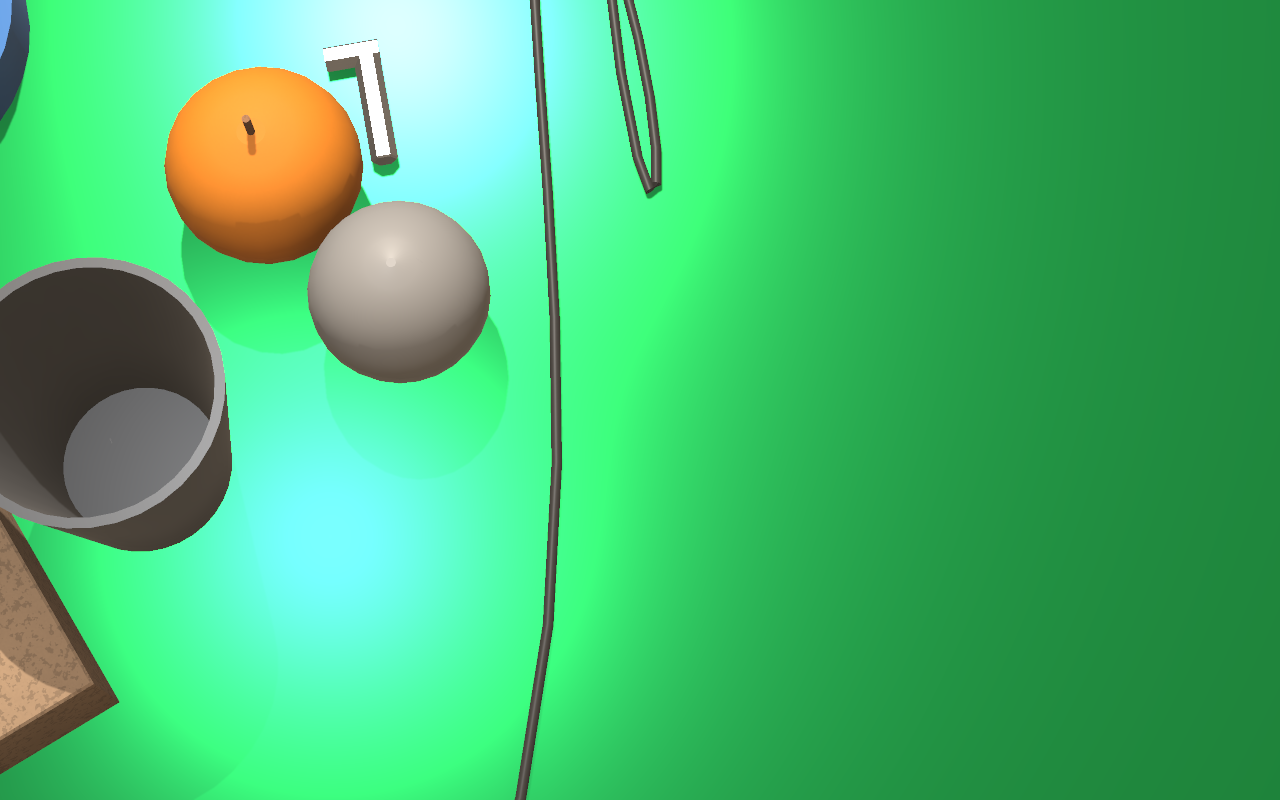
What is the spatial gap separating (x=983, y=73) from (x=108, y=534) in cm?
32.5

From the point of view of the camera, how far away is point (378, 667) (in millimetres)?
723

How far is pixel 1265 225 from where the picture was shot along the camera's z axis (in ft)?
2.51

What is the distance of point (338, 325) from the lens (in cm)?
70.5

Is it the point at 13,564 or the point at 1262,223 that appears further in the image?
the point at 1262,223

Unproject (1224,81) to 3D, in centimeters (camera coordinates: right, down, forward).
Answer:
(19.6, -10.7, 77.9)

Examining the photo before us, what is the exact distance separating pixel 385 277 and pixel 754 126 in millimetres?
147

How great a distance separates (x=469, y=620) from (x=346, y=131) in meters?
0.16

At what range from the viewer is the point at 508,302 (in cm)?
75.5

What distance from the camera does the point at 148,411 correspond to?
740 mm

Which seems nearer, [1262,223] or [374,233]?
[374,233]

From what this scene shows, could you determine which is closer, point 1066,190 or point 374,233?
point 374,233

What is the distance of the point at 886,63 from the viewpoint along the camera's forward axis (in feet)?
2.56

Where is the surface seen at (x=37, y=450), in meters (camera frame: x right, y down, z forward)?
(-0.185, 0.015, 0.714)

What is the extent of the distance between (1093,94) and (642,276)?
0.537 feet

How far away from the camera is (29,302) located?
67.2cm

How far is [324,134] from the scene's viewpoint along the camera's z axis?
2.351ft
